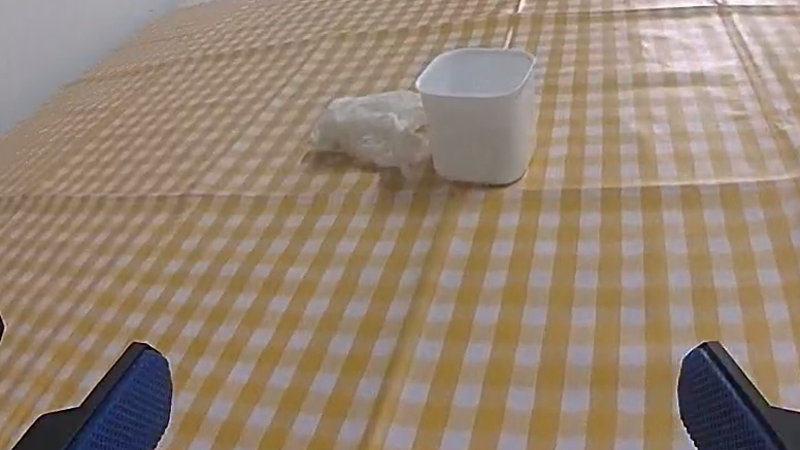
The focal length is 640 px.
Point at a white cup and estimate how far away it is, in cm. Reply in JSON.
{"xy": [477, 93], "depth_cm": 33.1}
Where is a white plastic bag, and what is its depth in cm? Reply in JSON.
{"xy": [374, 131], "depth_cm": 39.6}
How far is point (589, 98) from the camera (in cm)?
41.9
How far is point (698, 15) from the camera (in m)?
0.506
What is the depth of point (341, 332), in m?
0.287
